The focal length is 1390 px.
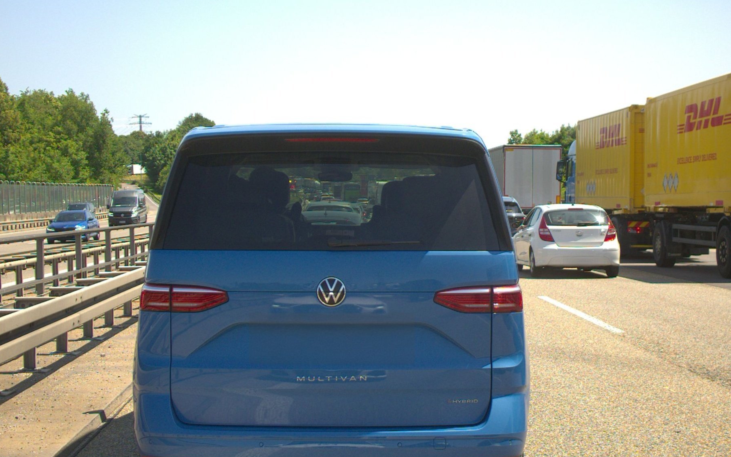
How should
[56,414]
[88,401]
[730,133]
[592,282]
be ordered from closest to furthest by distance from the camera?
[56,414], [88,401], [592,282], [730,133]

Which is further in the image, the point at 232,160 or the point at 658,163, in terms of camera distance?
the point at 658,163

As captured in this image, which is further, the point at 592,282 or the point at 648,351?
the point at 592,282

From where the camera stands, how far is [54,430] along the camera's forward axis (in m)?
8.65

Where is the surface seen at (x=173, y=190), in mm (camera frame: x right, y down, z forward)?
(-870, -172, 6286)

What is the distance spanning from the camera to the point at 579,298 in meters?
21.5

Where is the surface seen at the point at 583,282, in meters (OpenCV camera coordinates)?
(4.07, 0.99, 25.88)

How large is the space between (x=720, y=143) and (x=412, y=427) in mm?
23371

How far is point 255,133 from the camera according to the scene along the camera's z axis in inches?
271

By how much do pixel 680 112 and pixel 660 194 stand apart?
2.63 meters

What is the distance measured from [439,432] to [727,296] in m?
16.7

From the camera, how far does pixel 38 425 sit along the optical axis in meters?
8.81

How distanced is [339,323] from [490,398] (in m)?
0.75

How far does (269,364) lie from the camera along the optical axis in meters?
6.16

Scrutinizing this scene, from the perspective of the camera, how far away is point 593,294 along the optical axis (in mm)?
22411

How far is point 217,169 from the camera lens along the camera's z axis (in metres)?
6.25

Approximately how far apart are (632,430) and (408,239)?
351 centimetres

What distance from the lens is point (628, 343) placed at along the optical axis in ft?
48.8

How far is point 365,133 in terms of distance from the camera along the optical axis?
252 inches

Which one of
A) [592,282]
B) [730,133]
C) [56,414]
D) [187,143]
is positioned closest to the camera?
[187,143]

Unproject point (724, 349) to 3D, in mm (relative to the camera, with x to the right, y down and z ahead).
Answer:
(3718, 1244, 14366)

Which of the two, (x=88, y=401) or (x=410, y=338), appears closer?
(x=410, y=338)

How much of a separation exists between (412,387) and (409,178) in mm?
920
